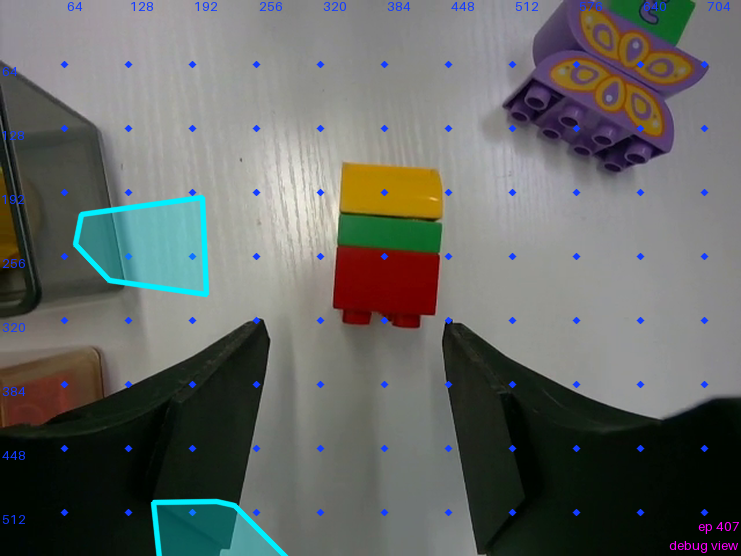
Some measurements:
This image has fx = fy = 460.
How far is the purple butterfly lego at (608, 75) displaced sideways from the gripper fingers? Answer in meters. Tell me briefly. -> Close to 0.098 m right.
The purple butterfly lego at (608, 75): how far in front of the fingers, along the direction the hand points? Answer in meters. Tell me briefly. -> Approximately 0.089 m.
